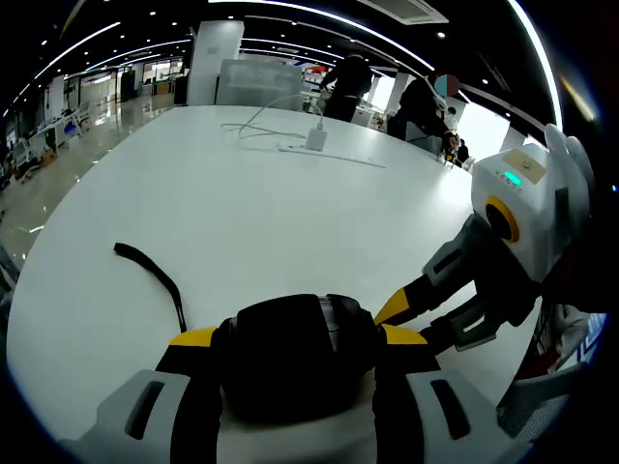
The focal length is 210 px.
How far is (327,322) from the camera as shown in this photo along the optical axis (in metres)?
0.080

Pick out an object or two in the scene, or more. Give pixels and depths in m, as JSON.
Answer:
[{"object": "black rubber-cased tape measure", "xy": [299, 343], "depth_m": 0.073}]

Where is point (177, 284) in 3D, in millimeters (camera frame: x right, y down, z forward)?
(-119, 45, 161)

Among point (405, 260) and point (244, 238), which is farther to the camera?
point (405, 260)

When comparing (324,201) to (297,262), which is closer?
(297,262)

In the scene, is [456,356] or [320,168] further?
[320,168]

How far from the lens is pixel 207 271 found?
0.182m

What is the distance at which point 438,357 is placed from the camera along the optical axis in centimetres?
15.9

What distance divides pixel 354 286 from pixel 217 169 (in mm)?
291

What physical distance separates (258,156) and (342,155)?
0.232 meters

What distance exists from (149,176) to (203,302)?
0.883 feet

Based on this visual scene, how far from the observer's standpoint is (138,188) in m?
0.242

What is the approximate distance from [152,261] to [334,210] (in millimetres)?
250

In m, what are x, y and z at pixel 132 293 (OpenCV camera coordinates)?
(-0.157, 0.052, 0.132)

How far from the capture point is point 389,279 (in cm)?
22.8

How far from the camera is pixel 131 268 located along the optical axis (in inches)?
5.83

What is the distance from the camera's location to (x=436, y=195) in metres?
0.512

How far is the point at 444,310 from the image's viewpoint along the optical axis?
0.207 meters
